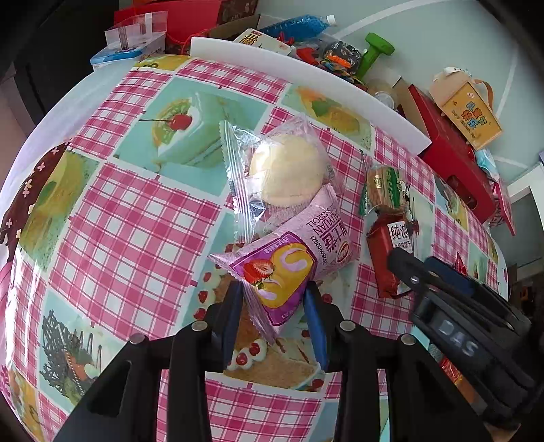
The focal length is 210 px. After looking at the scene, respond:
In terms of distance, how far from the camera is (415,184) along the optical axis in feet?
0.734

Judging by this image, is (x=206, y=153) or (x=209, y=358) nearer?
(x=209, y=358)

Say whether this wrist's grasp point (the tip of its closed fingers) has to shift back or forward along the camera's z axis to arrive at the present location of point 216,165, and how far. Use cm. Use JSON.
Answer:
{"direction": "forward", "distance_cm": 3.4}

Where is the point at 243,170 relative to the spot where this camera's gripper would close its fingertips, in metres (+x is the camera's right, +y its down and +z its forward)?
(-0.019, -0.079, 0.009)

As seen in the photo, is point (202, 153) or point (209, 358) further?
point (202, 153)

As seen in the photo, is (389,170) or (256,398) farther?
(389,170)

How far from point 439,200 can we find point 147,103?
1.308 feet

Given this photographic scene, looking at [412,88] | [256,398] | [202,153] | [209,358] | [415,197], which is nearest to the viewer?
[209,358]

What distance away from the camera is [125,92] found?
0.500ft

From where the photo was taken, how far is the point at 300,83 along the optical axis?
0.232m

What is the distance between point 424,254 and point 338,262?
0.158 metres

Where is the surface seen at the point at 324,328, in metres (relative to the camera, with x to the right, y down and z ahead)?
(0.022, 0.039, 0.078)

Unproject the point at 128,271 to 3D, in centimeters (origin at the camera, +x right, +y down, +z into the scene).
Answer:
(-10.3, 2.7, 12.3)

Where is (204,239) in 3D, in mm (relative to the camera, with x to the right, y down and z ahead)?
(-48, 4, 145)

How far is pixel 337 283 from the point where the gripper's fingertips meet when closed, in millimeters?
63

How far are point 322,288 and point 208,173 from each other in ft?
0.427

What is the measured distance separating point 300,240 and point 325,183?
63 mm

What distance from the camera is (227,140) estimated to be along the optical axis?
136 millimetres

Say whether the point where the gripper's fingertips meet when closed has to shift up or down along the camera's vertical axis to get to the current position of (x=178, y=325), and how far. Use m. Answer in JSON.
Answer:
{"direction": "down", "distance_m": 0.027}

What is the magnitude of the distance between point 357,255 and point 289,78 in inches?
9.63

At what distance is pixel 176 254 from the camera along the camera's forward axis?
0.137 m

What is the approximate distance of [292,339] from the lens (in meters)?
0.139

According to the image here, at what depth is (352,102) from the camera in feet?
0.775

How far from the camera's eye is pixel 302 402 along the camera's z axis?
12.4 cm

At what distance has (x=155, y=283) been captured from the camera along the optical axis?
0.127 metres

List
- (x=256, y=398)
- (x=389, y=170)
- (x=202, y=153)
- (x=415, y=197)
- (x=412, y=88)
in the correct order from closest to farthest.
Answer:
(x=256, y=398)
(x=202, y=153)
(x=389, y=170)
(x=415, y=197)
(x=412, y=88)

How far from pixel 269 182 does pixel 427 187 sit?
24.5 centimetres
